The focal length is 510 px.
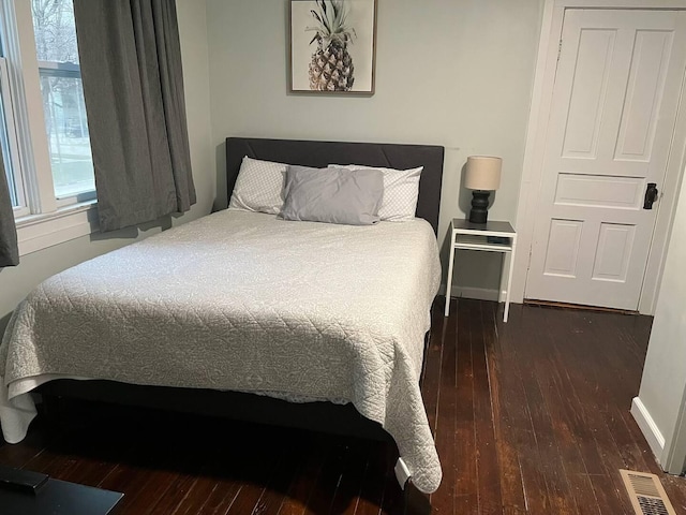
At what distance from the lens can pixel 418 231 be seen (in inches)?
121

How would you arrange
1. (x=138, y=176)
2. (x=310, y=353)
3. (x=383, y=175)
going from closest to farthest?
(x=310, y=353) < (x=138, y=176) < (x=383, y=175)

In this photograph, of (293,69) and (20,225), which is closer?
(20,225)

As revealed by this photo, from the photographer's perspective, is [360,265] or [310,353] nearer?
[310,353]

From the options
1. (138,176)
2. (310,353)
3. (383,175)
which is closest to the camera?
(310,353)

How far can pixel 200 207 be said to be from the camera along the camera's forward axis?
12.5 ft

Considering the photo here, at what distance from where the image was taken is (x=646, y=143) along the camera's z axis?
3312 mm

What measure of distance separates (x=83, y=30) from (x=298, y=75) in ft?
5.00

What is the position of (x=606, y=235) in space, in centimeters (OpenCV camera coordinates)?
(183, -15, 354)

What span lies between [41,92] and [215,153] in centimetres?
164

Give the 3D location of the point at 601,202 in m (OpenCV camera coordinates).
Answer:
(1.77, -0.38, 3.47)

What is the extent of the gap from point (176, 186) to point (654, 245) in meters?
3.19

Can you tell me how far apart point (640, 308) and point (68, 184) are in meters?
3.75

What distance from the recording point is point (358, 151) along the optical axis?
3.55 meters

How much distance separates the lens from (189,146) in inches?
136

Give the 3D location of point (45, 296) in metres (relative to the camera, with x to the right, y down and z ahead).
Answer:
(-1.11, 0.15, 1.90)

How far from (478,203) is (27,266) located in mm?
2682

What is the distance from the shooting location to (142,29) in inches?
110

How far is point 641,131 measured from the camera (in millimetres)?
3301

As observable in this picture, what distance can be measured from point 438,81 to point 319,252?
1.72 meters

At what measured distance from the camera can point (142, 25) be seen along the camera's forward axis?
279cm

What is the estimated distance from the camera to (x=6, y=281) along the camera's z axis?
2.20 meters

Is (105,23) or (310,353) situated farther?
(105,23)
